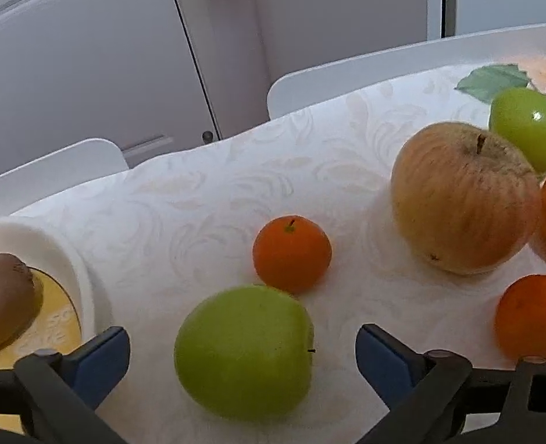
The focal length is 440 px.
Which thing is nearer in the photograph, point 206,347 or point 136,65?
point 206,347

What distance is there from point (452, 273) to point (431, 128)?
0.232 feet

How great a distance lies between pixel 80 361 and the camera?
0.355 feet

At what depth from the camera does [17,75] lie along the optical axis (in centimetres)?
96.9

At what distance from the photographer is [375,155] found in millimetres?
264

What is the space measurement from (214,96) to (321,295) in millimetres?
1105

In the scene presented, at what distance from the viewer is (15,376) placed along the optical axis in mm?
81

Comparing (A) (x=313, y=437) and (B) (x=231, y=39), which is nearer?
(A) (x=313, y=437)

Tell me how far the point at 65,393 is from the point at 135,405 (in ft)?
0.379

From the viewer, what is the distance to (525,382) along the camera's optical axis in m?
0.079

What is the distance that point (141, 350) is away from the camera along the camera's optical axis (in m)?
0.197

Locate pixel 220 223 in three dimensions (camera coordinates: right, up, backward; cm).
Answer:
(-3.0, -0.1, -24.5)

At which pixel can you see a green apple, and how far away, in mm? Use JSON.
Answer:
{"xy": [243, 350], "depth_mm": 146}

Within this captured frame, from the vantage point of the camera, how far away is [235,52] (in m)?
1.140

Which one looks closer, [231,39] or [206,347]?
[206,347]

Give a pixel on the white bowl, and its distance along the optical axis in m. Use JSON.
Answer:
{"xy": [74, 269], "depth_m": 0.196}

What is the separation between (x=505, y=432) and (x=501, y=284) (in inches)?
5.82

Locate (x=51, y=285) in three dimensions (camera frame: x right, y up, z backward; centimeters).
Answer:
(-12.7, -3.6, -22.4)

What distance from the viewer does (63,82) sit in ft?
3.393
